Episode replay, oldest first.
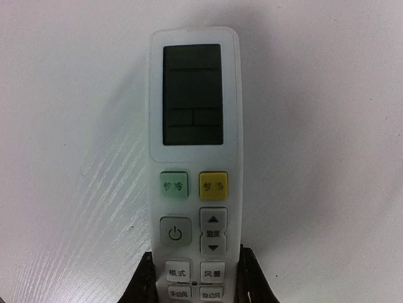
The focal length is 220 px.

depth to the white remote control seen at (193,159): 73mm
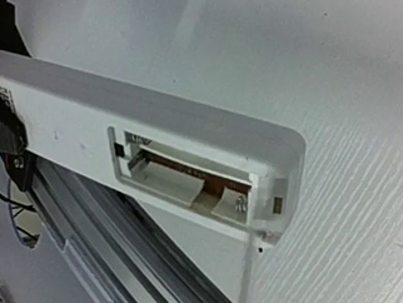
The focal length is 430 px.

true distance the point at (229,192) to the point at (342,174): 112mm
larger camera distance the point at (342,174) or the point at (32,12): the point at (32,12)
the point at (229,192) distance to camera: 133mm
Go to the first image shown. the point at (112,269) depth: 104mm
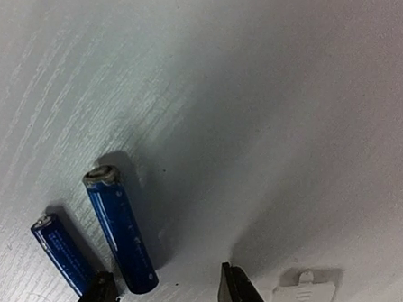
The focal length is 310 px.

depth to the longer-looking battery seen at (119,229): 84mm
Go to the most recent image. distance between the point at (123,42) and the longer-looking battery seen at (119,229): 52mm
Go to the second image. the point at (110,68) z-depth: 364mm
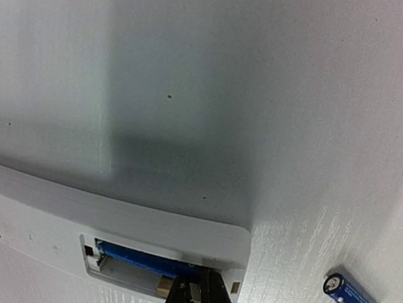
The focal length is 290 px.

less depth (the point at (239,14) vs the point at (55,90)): the point at (239,14)
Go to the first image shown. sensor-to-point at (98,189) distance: 101mm
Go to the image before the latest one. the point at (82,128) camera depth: 83mm
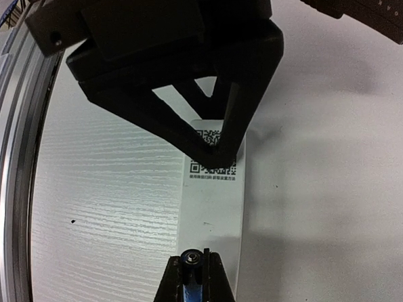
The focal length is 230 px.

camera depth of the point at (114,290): 136mm
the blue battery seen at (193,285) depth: 88mm
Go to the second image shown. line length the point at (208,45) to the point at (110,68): 115mm
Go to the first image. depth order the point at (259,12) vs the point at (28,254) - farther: the point at (28,254)
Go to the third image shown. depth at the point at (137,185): 88mm
